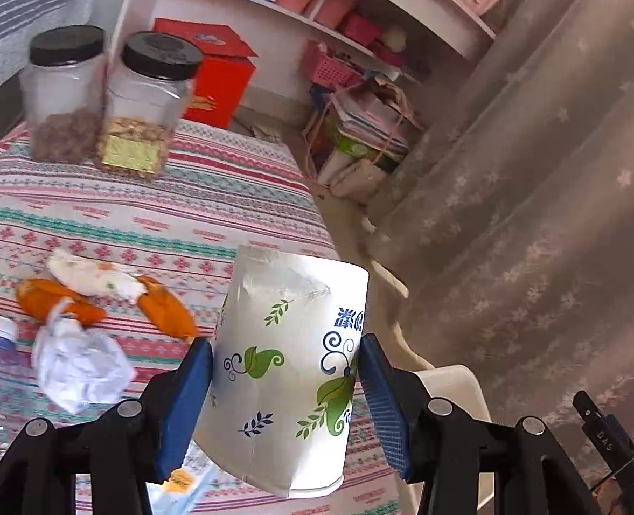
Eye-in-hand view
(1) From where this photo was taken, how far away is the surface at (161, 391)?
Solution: Approximately 3 inches
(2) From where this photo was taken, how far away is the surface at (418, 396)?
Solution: Approximately 3 inches
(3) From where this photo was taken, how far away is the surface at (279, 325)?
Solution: Approximately 4 inches
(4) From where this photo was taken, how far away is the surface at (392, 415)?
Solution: Approximately 3 inches
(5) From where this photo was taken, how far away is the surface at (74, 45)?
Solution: Approximately 8 inches
